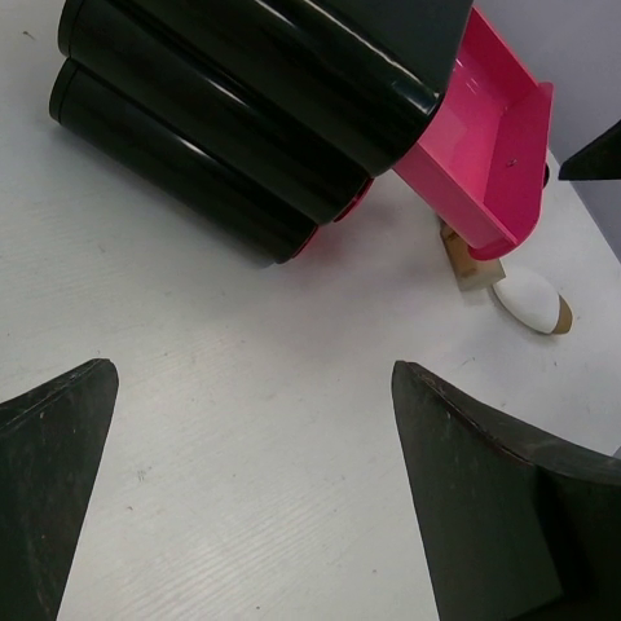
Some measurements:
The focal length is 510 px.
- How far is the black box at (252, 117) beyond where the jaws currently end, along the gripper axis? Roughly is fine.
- approximately 184mm
